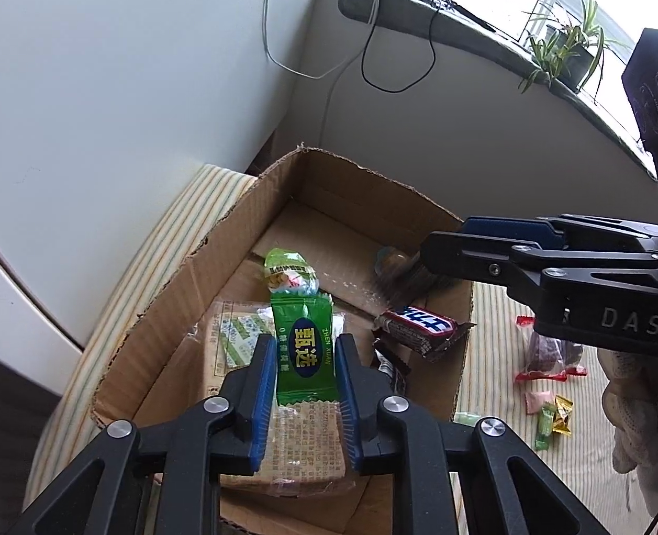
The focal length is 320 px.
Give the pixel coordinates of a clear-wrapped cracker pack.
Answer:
(301, 436)

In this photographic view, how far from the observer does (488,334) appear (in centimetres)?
27.8

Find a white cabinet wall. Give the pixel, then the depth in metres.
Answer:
(102,70), 0.116 metres

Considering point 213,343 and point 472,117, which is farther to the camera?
point 472,117

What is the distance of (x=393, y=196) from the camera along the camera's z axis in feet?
0.88

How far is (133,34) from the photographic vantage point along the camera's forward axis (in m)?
0.12

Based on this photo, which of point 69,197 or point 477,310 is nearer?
point 69,197

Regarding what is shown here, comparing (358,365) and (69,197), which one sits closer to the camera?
(358,365)

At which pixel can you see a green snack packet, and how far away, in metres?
[304,350], 0.120 metres

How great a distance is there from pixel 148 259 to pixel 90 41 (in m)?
0.18

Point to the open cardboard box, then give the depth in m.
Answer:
[165,326], 0.167 m

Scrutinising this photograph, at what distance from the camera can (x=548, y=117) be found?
49.9 cm

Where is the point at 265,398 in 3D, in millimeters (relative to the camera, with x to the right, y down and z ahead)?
(-18, 38, 86)

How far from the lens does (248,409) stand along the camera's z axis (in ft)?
0.25

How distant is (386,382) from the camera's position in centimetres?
9.1

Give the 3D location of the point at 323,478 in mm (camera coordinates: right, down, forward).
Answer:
(-1, 112, 145)

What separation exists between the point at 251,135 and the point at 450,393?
0.44m

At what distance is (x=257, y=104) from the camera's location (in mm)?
413

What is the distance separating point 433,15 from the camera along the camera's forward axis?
42.3 centimetres

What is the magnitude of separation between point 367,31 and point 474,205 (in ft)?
1.53

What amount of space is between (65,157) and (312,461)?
0.21 m
